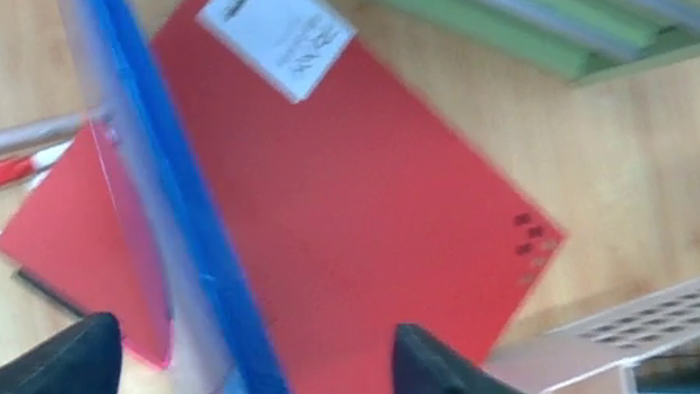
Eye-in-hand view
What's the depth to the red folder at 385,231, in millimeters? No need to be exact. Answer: 438
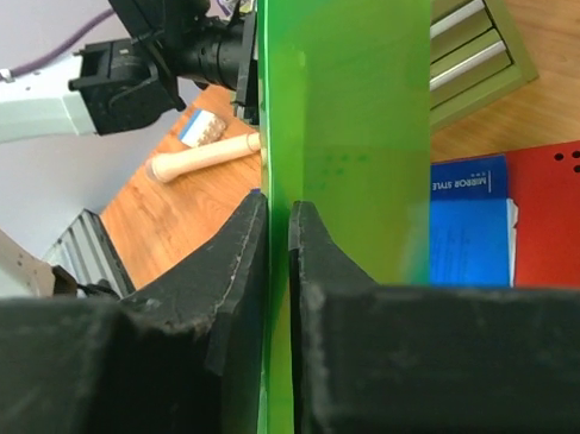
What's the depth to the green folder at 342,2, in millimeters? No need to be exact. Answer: 175
